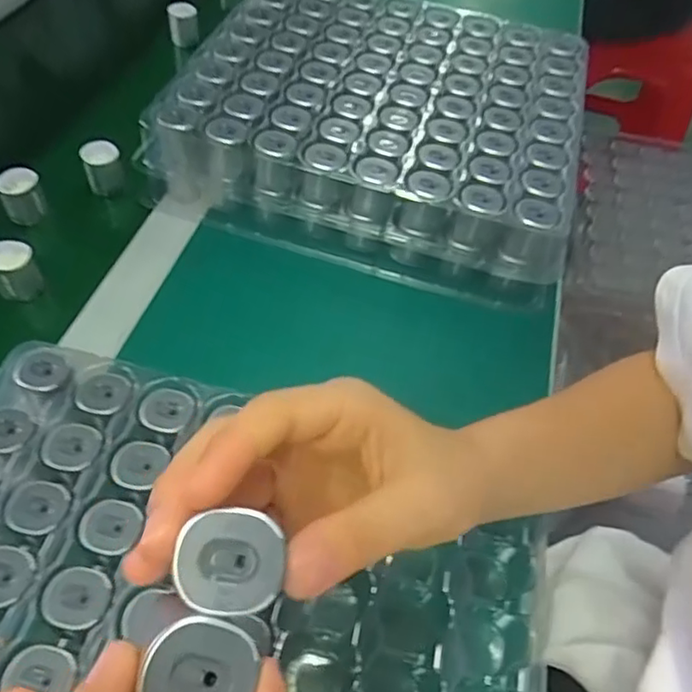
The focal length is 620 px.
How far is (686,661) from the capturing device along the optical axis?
302 millimetres

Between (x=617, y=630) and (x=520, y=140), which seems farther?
(x=520, y=140)

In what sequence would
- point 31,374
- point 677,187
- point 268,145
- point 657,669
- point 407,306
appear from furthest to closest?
point 677,187 → point 407,306 → point 268,145 → point 31,374 → point 657,669

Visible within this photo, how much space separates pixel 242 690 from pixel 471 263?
0.359 meters

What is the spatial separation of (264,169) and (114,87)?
1377 mm

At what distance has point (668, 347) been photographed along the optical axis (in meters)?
0.323

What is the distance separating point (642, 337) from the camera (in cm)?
75.3

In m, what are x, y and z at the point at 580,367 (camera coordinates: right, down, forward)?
(0.317, 0.029, 0.842)

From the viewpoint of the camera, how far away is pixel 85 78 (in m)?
1.560

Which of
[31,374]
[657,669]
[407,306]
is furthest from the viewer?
[407,306]

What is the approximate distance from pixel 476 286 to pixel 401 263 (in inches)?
2.46

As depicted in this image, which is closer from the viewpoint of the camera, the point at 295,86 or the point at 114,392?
the point at 114,392

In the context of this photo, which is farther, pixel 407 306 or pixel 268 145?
pixel 407 306

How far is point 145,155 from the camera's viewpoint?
48.8 cm

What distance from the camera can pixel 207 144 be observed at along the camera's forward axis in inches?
18.42

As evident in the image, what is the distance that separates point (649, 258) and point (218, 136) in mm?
559

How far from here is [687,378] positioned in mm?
302

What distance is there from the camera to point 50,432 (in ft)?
1.145

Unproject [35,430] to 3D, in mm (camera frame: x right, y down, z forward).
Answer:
(-175, 47, 348)

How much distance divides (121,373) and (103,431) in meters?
0.037

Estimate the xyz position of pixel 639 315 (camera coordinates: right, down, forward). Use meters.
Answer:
(0.344, -0.036, 0.729)

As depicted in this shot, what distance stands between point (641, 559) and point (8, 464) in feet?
1.468

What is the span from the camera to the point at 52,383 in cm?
36.4
